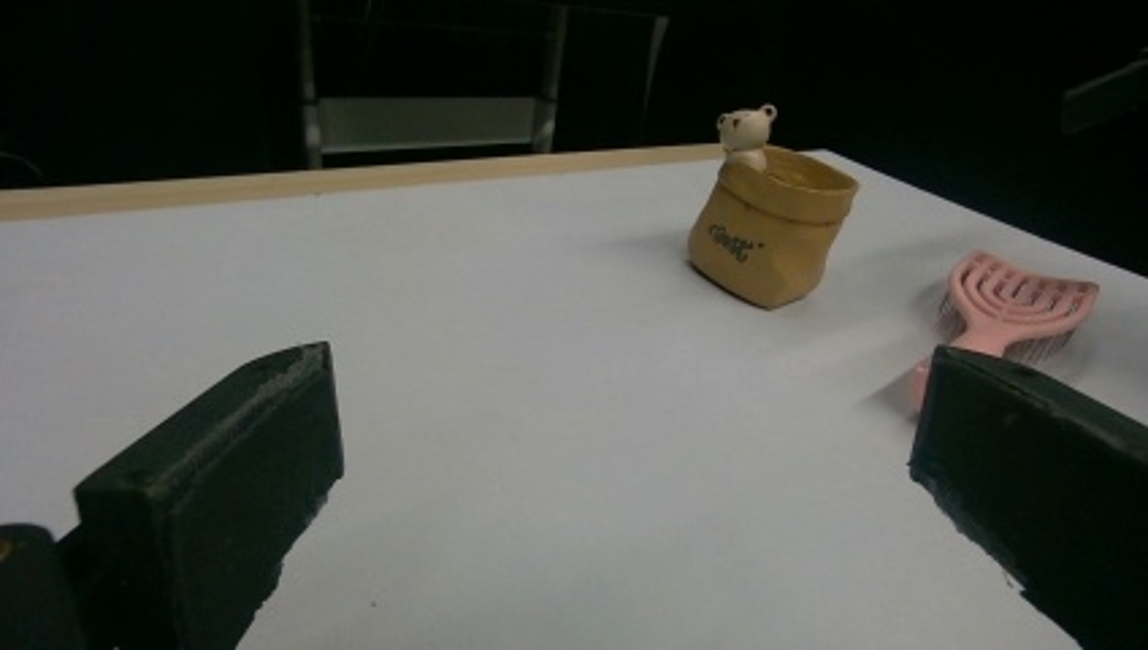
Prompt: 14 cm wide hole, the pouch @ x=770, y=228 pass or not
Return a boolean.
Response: true

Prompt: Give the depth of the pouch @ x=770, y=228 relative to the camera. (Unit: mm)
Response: Looks like 331 mm.

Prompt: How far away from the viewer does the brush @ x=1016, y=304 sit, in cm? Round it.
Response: 35 cm, roughly.

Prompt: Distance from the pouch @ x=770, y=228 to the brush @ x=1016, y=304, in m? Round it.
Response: It's about 0.16 m.

